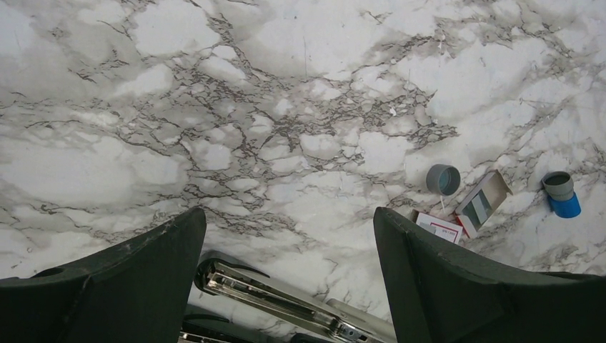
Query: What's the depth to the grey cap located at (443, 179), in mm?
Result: 319
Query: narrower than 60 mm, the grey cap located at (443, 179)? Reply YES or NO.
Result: YES.
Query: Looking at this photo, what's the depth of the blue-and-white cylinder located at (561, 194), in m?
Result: 0.387
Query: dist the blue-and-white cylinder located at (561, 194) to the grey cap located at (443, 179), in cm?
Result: 19.5
